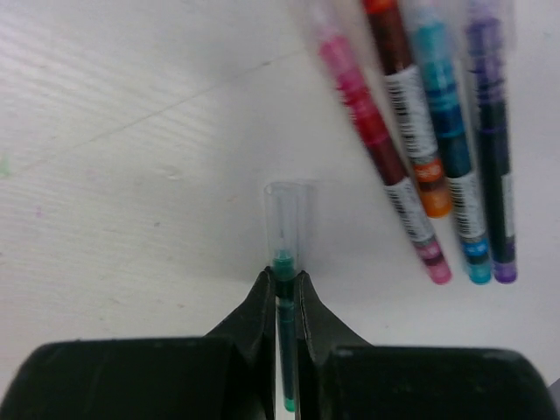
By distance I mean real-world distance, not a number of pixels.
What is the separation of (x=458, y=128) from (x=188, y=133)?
0.09 m

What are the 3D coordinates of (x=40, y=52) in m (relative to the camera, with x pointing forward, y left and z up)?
(0.099, 0.072, 0.047)

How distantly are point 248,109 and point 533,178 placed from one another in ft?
0.37

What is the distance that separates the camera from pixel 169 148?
0.385 ft

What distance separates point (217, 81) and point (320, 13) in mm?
36

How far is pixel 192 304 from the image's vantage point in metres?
0.16

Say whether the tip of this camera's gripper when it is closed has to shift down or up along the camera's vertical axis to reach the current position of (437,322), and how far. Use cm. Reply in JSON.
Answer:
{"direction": "down", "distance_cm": 3.8}

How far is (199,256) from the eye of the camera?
14.4 cm

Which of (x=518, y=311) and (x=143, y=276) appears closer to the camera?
(x=143, y=276)

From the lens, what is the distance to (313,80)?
108 millimetres

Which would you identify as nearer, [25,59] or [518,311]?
[25,59]

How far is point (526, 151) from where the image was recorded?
127mm

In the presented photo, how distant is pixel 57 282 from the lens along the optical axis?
0.15 metres

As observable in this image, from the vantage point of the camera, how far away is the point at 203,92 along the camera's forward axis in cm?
10.8

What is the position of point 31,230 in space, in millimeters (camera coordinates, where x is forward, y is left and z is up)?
(131, 99, -6)

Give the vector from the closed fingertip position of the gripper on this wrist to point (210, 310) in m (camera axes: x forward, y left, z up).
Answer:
(0.012, 0.035, -0.027)

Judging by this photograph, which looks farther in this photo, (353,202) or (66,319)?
(66,319)

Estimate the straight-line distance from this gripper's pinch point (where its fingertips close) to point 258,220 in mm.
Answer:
23

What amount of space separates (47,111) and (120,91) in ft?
0.08

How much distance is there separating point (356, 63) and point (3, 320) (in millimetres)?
186

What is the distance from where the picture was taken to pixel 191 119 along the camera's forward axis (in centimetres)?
11.2

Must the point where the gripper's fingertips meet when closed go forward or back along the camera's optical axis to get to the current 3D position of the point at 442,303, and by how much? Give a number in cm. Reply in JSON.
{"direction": "forward", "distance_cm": 2.1}

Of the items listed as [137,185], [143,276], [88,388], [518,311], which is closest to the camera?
[88,388]

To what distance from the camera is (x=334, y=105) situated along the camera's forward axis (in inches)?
4.45

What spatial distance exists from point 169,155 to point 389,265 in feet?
0.34

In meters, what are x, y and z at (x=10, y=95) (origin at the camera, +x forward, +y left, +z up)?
(0.105, 0.085, 0.037)

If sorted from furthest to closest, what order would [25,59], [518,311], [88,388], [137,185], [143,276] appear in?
[518,311], [143,276], [137,185], [25,59], [88,388]
